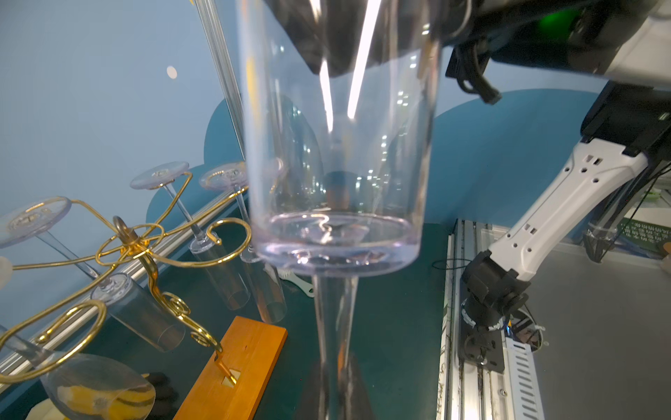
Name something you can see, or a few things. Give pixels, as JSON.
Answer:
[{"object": "gold wire rack", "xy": [132, 245]}, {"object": "gold wine glass rack", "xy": [239, 363]}]

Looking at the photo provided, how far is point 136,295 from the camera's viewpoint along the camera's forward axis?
31.3 centimetres

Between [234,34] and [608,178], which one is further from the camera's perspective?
[234,34]

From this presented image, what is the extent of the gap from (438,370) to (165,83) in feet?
2.762

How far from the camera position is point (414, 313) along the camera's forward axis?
1.659 ft

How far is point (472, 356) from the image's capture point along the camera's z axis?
16.71 inches

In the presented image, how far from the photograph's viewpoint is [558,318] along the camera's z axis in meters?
0.477

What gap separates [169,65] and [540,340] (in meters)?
0.990

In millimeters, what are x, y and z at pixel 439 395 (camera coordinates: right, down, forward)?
(182, 250, 394)

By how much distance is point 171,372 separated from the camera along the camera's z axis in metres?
0.453

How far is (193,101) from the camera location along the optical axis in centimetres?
65.1

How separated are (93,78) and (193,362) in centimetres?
55.0

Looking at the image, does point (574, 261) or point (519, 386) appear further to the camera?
point (574, 261)

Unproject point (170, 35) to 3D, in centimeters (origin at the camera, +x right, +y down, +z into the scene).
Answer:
(-38.5, -44.9, 57.1)

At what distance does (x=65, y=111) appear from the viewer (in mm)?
432

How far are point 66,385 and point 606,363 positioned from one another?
764mm

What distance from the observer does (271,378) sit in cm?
42.9
